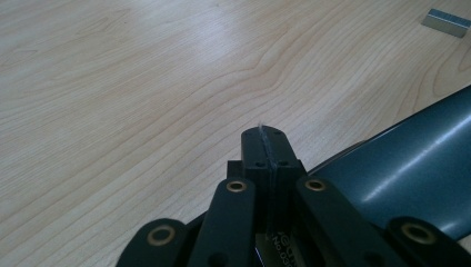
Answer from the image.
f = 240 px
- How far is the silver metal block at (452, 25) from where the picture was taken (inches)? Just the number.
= 8.4
